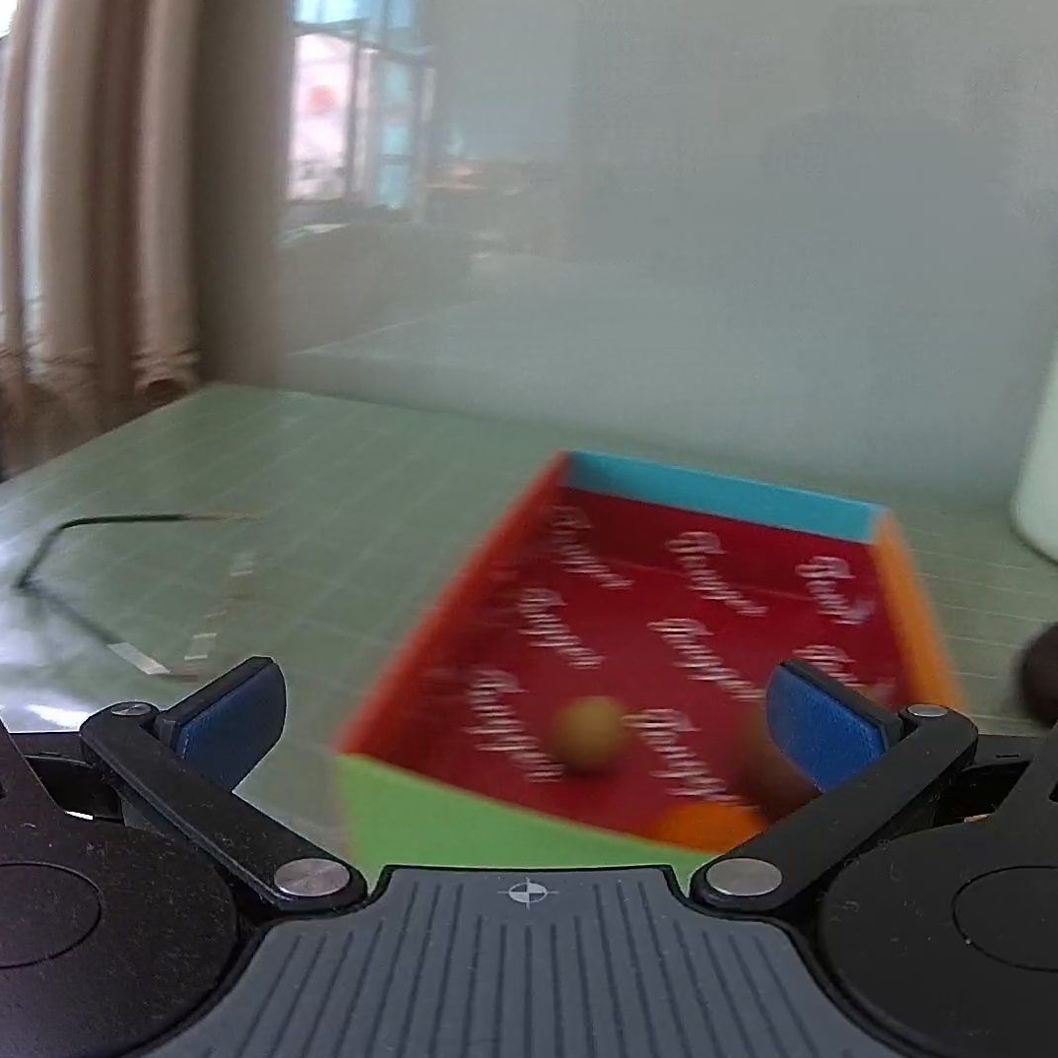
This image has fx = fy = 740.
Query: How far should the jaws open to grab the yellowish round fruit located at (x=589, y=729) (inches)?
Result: Around 1.1 inches across.
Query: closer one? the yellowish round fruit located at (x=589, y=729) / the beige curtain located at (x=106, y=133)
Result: The yellowish round fruit, I think.
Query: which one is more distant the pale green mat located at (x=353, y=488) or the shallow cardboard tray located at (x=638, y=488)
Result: It would be the pale green mat.
